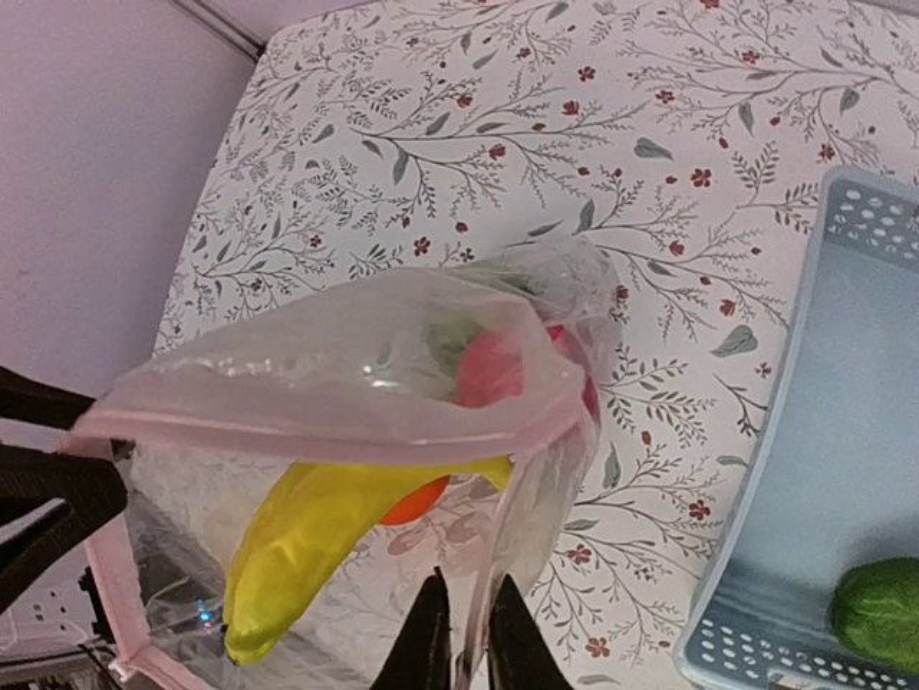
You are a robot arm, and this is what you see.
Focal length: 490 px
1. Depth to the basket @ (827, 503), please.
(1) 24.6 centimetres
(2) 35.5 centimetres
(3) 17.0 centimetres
(1) 24.6 centimetres
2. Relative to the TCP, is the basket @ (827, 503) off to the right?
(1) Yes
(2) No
(1) Yes
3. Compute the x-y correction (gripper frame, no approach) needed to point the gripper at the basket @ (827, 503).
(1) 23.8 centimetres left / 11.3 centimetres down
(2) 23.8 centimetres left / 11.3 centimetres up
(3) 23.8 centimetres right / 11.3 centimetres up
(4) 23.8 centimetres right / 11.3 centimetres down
(4) 23.8 centimetres right / 11.3 centimetres down
